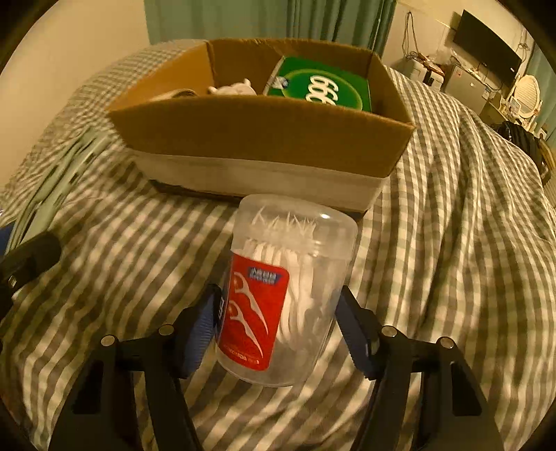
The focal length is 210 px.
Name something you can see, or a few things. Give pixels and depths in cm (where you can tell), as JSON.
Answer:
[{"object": "cardboard box", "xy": [263, 132], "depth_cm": 11.0}, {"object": "hanger", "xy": [52, 180]}, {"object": "green packet", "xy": [323, 86], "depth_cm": 12.6}]

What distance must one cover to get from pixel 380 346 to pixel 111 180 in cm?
28.5

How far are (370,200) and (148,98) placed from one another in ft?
0.706

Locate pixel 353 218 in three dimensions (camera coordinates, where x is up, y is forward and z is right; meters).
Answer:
(0.013, 0.175, 0.065)

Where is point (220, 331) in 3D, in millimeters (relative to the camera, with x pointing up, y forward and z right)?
(-46, 90, -27)

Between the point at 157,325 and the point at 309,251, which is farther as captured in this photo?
the point at 157,325

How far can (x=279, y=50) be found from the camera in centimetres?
19.1

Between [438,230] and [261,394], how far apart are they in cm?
20.6

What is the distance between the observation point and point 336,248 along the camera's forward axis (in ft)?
0.286

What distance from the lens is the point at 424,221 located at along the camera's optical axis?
0.176 meters

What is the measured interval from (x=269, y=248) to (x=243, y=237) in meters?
0.014

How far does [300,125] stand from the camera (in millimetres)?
103

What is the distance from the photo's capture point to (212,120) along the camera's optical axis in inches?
4.21

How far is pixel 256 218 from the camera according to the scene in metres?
0.093

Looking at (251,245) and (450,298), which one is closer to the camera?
(251,245)

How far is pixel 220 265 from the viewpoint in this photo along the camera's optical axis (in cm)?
15.6

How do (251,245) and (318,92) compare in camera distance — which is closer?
(251,245)

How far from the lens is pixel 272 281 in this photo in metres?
0.082
